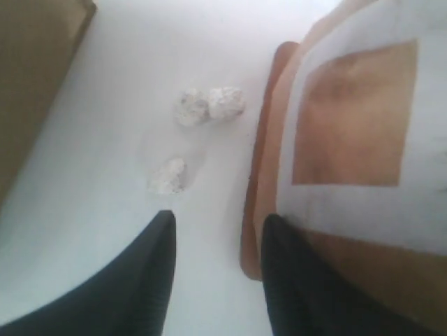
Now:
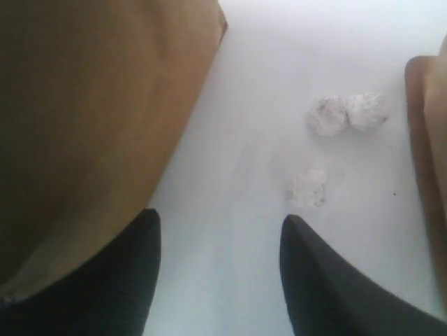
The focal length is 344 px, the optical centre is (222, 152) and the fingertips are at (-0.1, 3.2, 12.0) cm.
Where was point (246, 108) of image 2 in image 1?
[113, 97]
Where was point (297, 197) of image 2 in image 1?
[155, 186]
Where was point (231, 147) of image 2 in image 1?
[97, 138]
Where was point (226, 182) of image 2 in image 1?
[92, 174]
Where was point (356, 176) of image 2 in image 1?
[212, 164]
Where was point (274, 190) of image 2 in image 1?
[137, 180]
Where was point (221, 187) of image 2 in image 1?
[86, 180]
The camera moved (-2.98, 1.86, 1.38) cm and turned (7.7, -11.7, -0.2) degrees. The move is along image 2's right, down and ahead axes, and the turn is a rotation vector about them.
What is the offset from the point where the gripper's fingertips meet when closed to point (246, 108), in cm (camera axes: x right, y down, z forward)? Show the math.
In image 1: (113, 97)
Lens distortion: small
With the camera's turn undone = (113, 97) rotated by (-7.7, 11.7, 0.2) degrees = (188, 145)
Disparity in x = 188 - 246 = -58 px
Pixels from centre = 188 - 222 = -34 px
Depth = (focal length × move right - pixels from centre × move ahead) / disparity = (344 × (-2.98) - (-34) × 1.38) / (-58) = (-1025.12 - (-46.92)) / (-58) = -978.2 / (-58) = 16.9 cm
Right of the camera = (x - centre x) × depth / focal length = (246 - 222) × 16.9 / 344 = 1.2 cm
Down from the camera = (y - centre y) × depth / focal length = (108 - 152) × 16.9 / 344 = -2.2 cm
Offset = (right, down, depth) - fingertips = (1.2, -2.2, 16.9) - (-0.1, 3.2, 12.0) = (1.3, -5.4, 4.9) cm
Is that point where the fingertips would close? no
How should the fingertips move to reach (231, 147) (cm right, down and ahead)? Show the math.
In image 1: (97, 138)
Lens distortion: small
With the camera's turn undone = (97, 138) rotated by (-7.7, 11.7, 0.2) degrees = (172, 184)
Disparity in x = 172 - 231 = -59 px
Pixels from centre = 172 - 222 = -50 px
Depth = (focal length × move right - pixels from centre × move ahead) / disparity = (344 × (-2.98) - (-50) × 1.38) / (-59) = (-1025.12 - (-69)) / (-59) = -956.12 / (-59) = 16.2 cm
Right of the camera = (x - centre x) × depth / focal length = (231 - 222) × 16.2 / 344 = 0.4 cm
Down from the camera = (y - centre y) × depth / focal length = (147 - 152) × 16.2 / 344 = -0.2 cm
Offset = (right, down, depth) - fingertips = (0.4, -0.2, 16.2) - (-0.1, 3.2, 12.0) = (0.5, -3.4, 4.2) cm
Is that point where the fingertips would close? no
